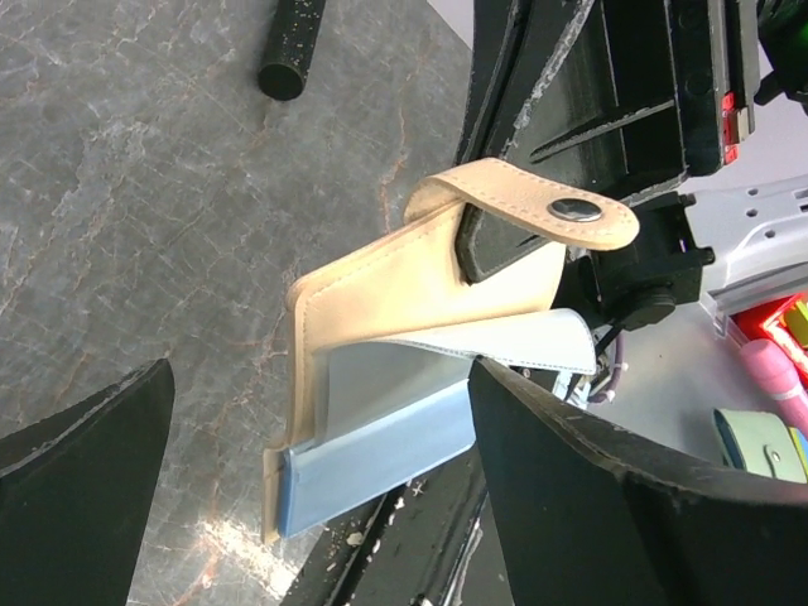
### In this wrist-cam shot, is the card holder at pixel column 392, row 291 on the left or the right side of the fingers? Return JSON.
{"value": "right"}

